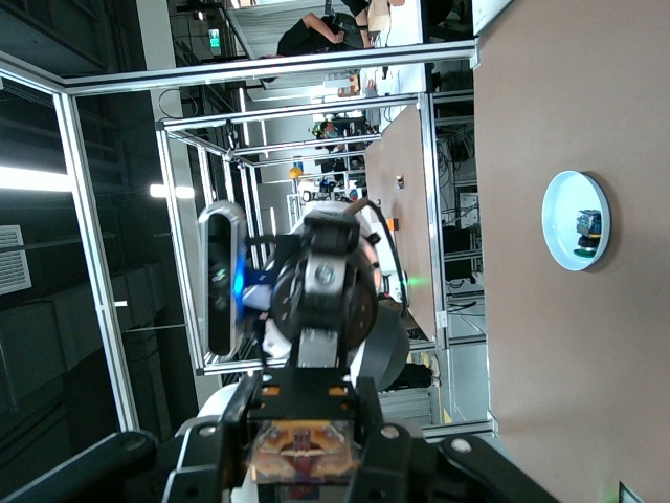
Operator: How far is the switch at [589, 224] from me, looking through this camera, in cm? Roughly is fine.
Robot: Its depth is about 69 centimeters.
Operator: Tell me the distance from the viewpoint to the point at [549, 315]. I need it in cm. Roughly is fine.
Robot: That's 88 centimeters.
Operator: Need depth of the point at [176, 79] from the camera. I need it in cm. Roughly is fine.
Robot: The point at [176, 79] sits about 113 centimeters away.
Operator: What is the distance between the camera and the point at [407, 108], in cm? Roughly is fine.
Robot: About 207 centimeters from the camera.
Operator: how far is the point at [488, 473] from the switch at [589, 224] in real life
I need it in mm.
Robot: About 716 millimeters, straight-line.
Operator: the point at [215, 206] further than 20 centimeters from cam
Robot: yes
